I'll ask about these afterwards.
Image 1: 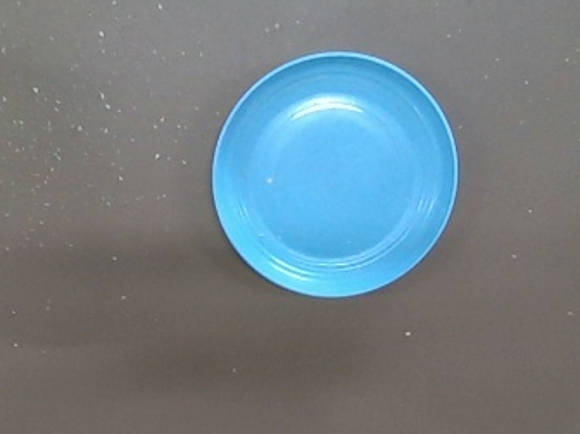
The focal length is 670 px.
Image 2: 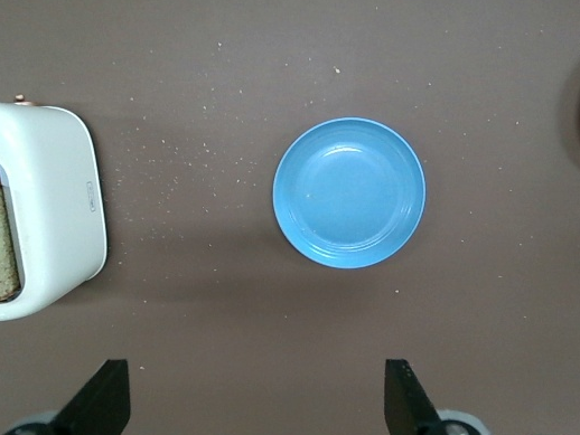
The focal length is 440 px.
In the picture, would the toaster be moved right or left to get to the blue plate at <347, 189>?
right

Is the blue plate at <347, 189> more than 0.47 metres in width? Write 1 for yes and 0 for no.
0

